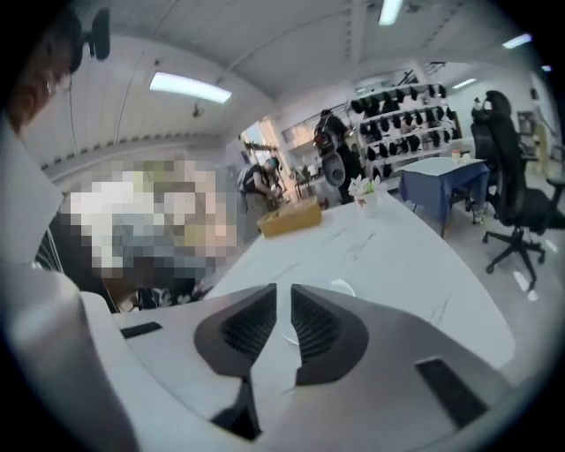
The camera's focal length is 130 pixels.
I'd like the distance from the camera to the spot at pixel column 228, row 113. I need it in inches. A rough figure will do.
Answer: The spot at pixel column 228, row 113 sits about 95 in away.
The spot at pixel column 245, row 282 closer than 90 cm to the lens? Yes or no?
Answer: yes
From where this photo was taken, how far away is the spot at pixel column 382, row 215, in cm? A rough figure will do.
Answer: The spot at pixel column 382, row 215 sits about 42 cm away.
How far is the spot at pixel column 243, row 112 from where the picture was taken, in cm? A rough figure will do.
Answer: The depth is 267 cm.
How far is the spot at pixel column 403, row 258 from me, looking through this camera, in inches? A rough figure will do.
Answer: 9 in or so.
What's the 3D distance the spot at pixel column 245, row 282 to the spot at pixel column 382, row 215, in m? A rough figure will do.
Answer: Looks like 0.53 m.
